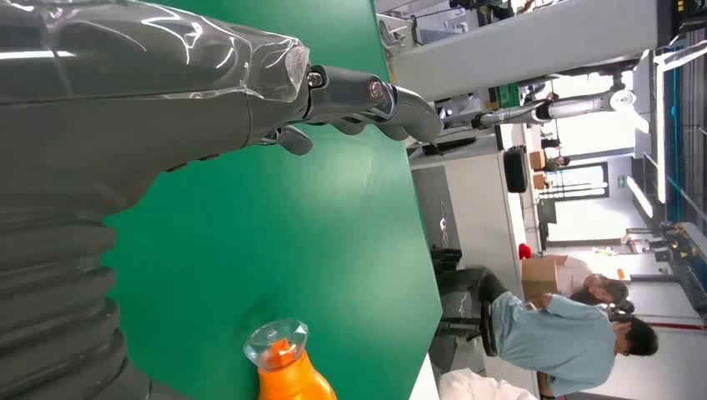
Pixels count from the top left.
### Say the depth of the surface at (600, 367). Use m. Reply in plain English.
Relative to the camera, the surface at (600, 367) sits at a depth of 1.51 meters.

